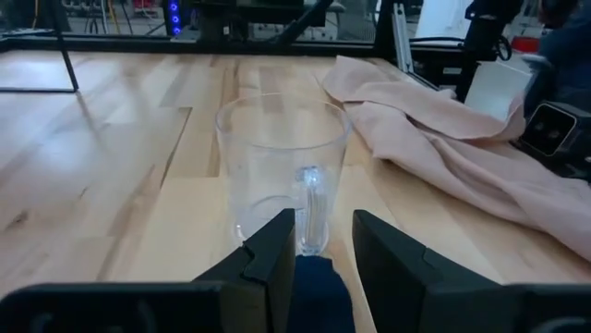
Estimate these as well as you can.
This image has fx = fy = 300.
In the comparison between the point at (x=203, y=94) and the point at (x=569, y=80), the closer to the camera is the point at (x=569, y=80).
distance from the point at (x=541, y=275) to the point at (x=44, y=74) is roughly 619 mm
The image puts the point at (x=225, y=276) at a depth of 60 mm.
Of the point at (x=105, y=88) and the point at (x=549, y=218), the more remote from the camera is the point at (x=105, y=88).
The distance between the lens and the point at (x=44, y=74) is 439 mm.
